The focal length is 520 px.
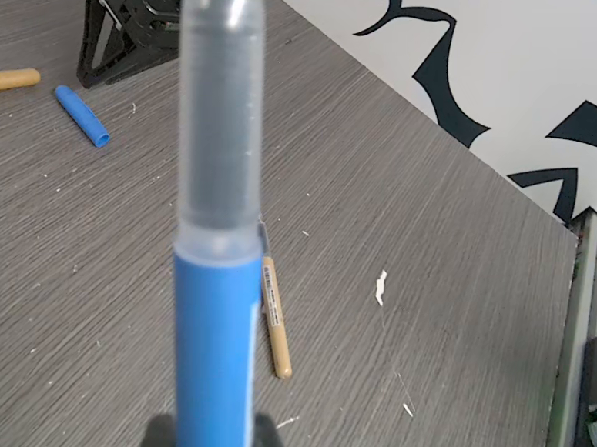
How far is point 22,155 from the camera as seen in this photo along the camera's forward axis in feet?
1.10

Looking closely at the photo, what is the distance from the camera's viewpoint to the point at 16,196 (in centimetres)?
31.8

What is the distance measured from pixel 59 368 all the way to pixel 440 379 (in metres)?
0.27

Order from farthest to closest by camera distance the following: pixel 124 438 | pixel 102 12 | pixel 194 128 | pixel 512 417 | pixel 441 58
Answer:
pixel 441 58
pixel 512 417
pixel 102 12
pixel 124 438
pixel 194 128

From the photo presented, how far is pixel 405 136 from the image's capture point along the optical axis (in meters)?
0.60

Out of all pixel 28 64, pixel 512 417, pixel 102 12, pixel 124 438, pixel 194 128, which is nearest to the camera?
pixel 194 128

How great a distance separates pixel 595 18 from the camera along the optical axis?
23.42 inches

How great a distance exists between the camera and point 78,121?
1.219 ft

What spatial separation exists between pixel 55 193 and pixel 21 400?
0.13 m

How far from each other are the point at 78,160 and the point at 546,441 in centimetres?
39.6

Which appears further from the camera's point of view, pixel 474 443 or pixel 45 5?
pixel 45 5

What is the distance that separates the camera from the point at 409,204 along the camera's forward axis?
0.53m

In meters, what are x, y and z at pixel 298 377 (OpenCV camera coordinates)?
(-0.004, 0.092, 0.358)

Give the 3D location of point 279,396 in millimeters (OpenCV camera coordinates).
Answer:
(-16, 99, 343)

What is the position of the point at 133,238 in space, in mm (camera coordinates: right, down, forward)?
(-116, 9, 349)

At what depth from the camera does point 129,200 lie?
0.36m

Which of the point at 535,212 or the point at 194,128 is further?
the point at 535,212

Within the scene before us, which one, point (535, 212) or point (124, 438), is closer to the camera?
point (124, 438)

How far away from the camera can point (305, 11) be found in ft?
2.39

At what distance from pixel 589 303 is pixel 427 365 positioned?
24.1 centimetres

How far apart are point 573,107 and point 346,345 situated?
1.413ft

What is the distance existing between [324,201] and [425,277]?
103 millimetres

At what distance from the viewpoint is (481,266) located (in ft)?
1.74
